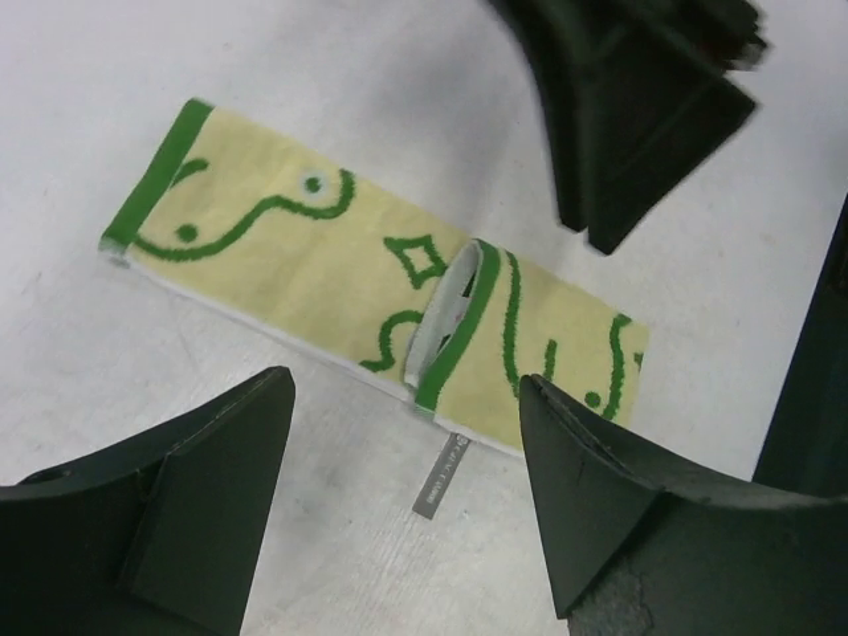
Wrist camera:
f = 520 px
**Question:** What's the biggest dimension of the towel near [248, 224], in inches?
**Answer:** ~13.4 in

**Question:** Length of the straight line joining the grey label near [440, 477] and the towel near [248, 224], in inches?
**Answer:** ~7.7 in

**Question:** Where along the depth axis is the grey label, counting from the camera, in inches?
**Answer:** ~12.7 in

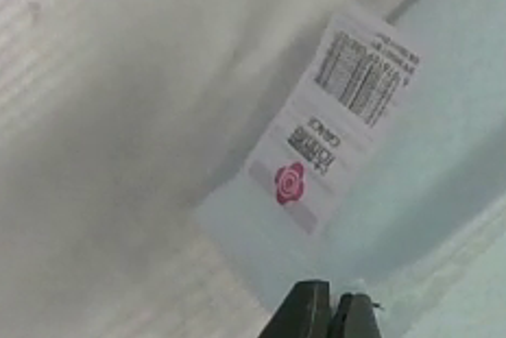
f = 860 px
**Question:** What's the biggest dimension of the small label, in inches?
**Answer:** ~2.1 in

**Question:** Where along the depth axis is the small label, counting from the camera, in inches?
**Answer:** ~8.5 in

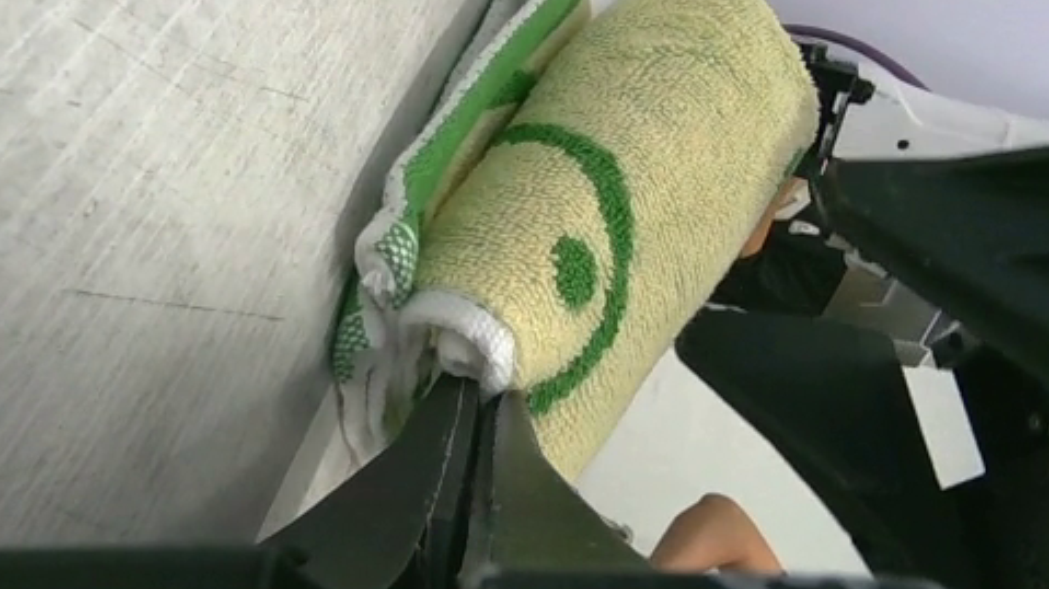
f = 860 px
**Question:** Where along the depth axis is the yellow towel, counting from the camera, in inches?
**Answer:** ~6.1 in

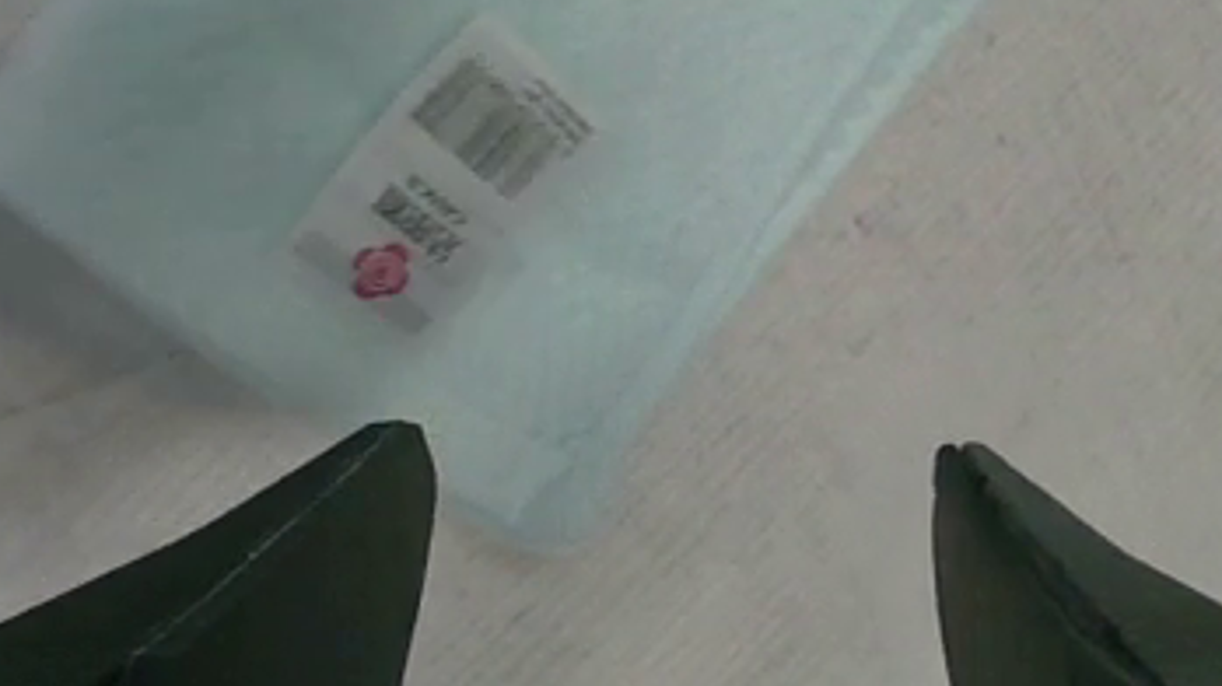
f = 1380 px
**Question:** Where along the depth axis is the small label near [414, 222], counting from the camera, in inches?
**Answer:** ~8.2 in

